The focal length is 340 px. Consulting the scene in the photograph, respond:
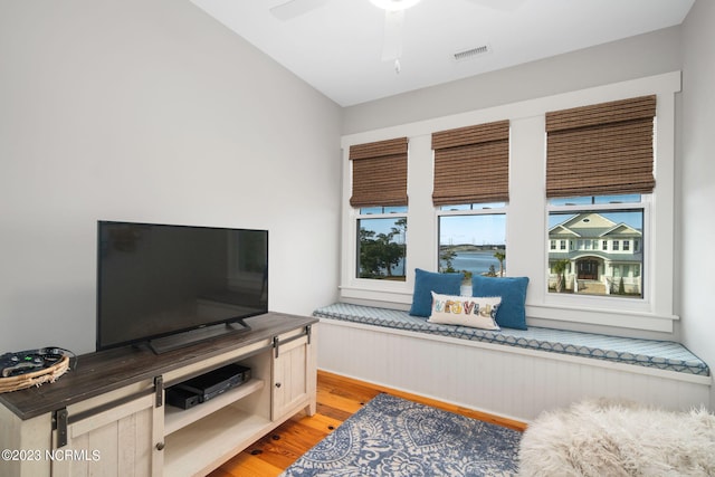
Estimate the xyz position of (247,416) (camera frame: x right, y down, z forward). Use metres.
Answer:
(-0.68, 1.09, 2.08)

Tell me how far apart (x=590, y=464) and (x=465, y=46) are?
8.91ft

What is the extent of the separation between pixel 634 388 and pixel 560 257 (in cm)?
102

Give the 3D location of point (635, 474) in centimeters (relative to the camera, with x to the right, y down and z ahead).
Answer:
(113, 96, 137)

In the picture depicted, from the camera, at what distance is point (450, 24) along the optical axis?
235 cm

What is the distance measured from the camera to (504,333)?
2.53 m

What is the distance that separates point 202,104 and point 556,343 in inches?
114

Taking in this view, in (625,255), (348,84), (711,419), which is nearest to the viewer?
(711,419)

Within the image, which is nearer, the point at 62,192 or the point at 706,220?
the point at 62,192

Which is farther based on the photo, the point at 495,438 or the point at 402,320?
the point at 402,320

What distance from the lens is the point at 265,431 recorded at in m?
1.97

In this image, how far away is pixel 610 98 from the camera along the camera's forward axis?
8.30ft

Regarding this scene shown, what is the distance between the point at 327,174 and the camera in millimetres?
3547

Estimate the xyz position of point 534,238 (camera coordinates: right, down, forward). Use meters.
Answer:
(1.45, 0.00, 2.78)

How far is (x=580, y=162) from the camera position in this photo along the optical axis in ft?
8.58

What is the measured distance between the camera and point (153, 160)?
2006 millimetres

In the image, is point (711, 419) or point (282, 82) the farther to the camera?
point (282, 82)

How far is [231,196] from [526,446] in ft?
7.72

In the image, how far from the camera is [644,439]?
1.48 m

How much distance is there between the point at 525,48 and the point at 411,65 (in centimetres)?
88

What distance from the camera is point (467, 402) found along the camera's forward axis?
2.59 m

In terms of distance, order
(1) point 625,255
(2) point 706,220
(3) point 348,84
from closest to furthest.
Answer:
(2) point 706,220 → (1) point 625,255 → (3) point 348,84

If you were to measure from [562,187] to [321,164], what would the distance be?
7.10 feet
